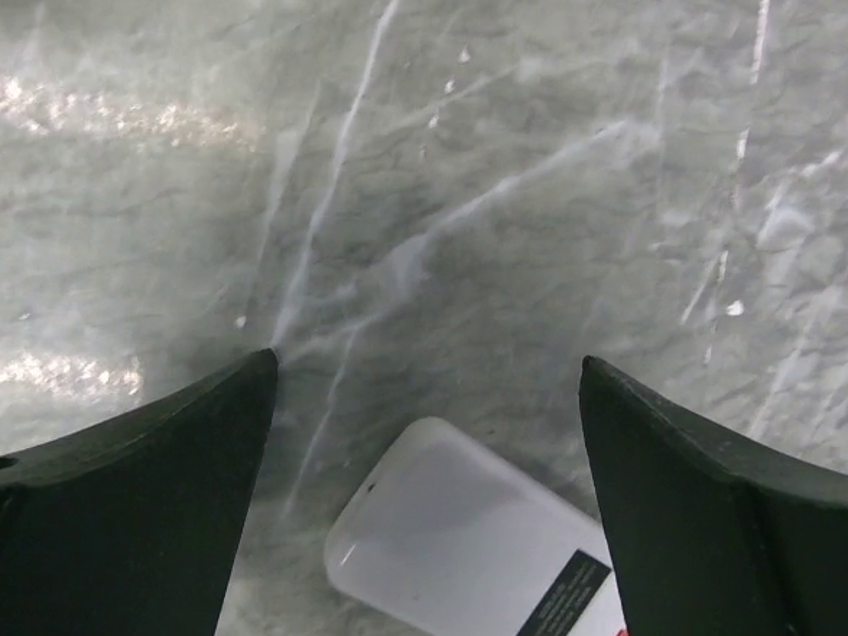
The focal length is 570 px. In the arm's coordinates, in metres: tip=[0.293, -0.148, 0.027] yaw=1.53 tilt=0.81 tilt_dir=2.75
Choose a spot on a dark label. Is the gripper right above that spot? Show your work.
Dark label: pixel (584, 574)
Where the gripper would land: (409, 353)
Error right in the image ~ 0.052 m
Error up in the image ~ -0.071 m
Image right, in the arm's axes = (cos(yaw), sin(yaw)) = (cos(1.53), sin(1.53)) = (0.041, 0.999)
Image up, in the arm's axes = (-sin(yaw), cos(yaw)) = (-0.999, 0.041)
Move = error right * image right + error up * image up = 0.052 * (0.041, 0.999) + (-0.071) * (-0.999, 0.041) = (0.073, 0.049) m
Goal = tip + move = (0.293, -0.148) + (0.073, 0.049) = (0.366, -0.099) m
Distance to move = sqrt(0.073**2 + 0.049**2) = 0.088 m
Lined up (within 0.02 m)? 0.088 >= 0.02, so no
